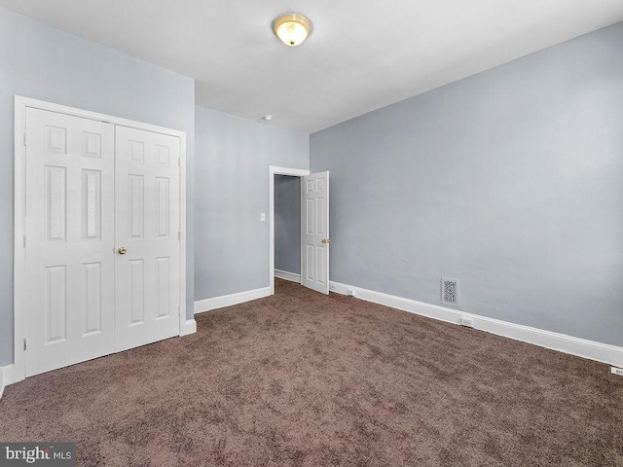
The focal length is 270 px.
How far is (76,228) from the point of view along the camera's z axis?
2311mm

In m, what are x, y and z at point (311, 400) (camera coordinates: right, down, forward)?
(0.00, 1.14, 1.86)

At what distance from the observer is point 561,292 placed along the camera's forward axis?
2.54 m

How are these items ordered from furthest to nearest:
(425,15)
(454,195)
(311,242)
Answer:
(311,242)
(454,195)
(425,15)

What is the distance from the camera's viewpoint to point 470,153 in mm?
3092

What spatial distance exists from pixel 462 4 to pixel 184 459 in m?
3.41

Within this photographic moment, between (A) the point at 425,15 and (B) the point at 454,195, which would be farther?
(B) the point at 454,195

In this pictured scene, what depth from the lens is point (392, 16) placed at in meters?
2.10

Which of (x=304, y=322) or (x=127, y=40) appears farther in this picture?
(x=304, y=322)

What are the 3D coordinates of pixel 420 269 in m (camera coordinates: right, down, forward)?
(1.43, 0.48, 3.57)

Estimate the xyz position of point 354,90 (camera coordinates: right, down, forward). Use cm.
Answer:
(54, -179, 339)

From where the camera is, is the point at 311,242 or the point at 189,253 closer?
the point at 189,253

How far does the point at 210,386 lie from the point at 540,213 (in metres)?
3.32

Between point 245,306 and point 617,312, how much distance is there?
3.90 meters

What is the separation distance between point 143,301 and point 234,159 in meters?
2.32

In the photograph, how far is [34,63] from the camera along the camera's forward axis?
214 cm

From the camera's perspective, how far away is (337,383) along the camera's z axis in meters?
2.05

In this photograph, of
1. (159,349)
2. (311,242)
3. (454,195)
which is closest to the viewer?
(159,349)

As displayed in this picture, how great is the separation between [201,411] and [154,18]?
290cm

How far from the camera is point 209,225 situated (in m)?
3.86

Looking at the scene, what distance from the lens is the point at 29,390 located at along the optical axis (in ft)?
6.40

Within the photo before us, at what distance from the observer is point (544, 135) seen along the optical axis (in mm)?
2600

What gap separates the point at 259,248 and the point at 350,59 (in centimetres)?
290
